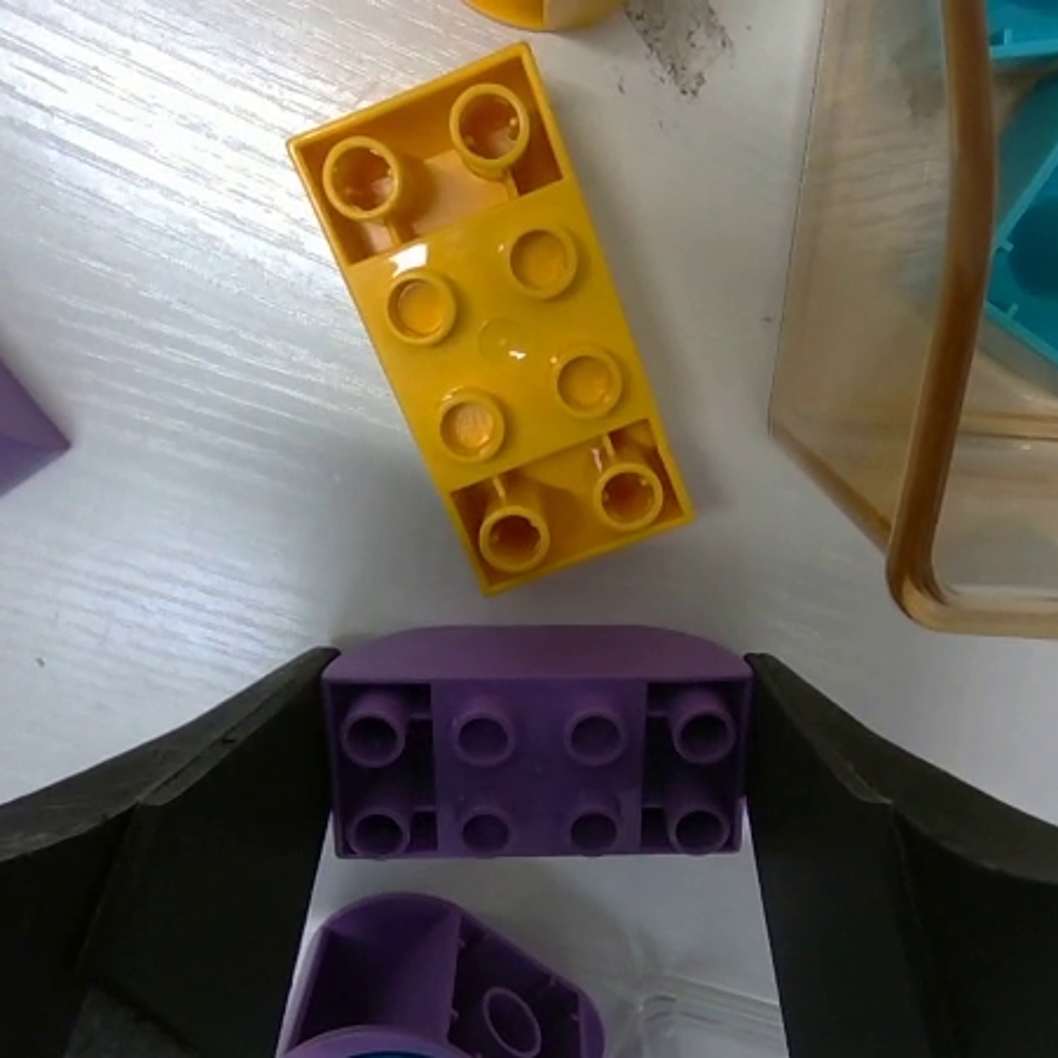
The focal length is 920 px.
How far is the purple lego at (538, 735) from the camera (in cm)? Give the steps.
Actual size ≈ 3.4 cm
Opposite edges: (537, 627), (540, 856)
Apparent size = sqrt((540 - 537)^2 + (856 - 627)^2) = 229 px
Depth = focal length * actual size / apparent size = 920 * 3.4 / 229 = 13.7 cm
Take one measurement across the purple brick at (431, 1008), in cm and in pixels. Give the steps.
Actual size ≈ 5.3 cm
Opposite edges: (300, 1008), (593, 1008)
Apparent size = 593 - 300 = 293 px
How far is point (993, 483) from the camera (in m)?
0.145
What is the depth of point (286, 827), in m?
0.118
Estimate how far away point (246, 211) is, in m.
0.127
